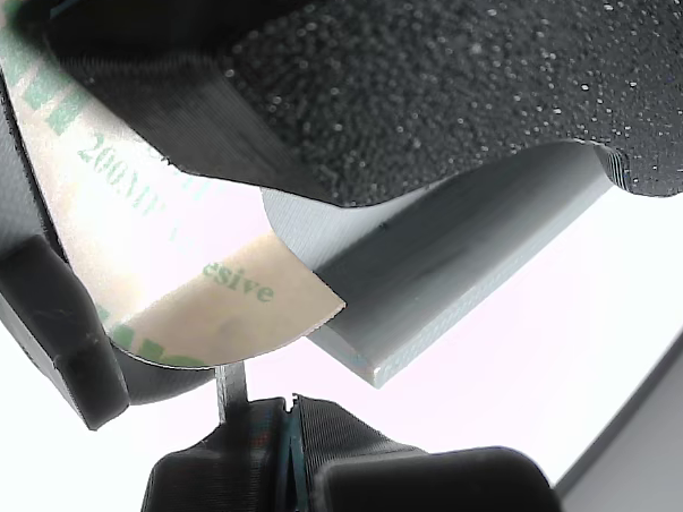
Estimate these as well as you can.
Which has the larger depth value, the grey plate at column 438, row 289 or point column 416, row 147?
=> The grey plate at column 438, row 289, I'd say.
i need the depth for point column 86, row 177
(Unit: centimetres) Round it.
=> 9 cm.
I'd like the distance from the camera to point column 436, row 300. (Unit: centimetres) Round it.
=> 13 cm from the camera.
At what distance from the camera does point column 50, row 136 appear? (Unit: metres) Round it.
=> 0.08 m, roughly.
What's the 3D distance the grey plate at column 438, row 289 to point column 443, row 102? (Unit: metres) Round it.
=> Looks like 0.07 m.
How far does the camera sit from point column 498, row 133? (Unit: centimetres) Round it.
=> Looks like 7 cm.
